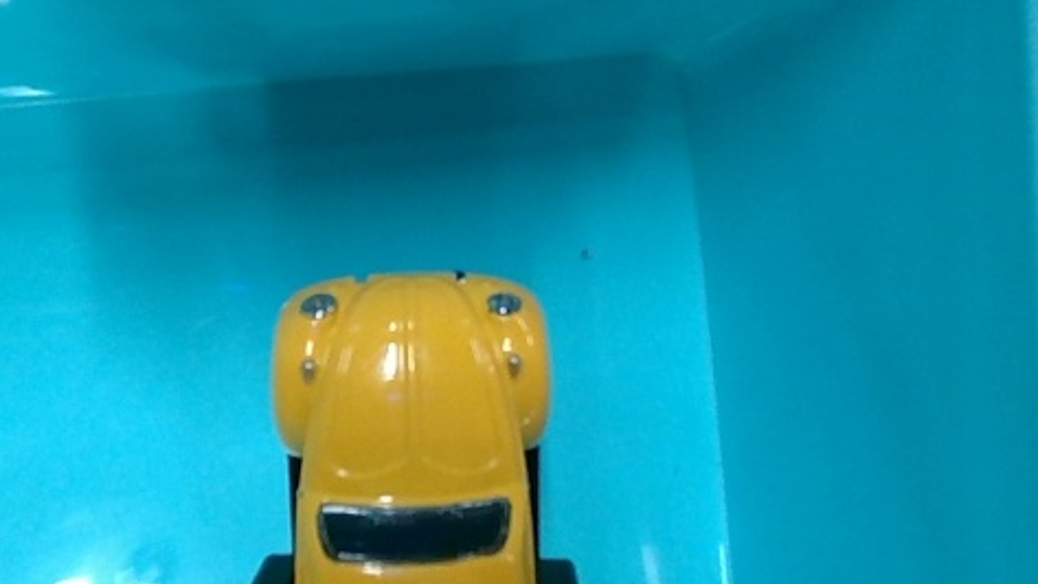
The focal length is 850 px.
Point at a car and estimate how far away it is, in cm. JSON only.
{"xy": [413, 525], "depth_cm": 13.1}
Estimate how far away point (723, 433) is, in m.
0.237
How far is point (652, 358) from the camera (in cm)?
23.3
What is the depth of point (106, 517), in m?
0.200
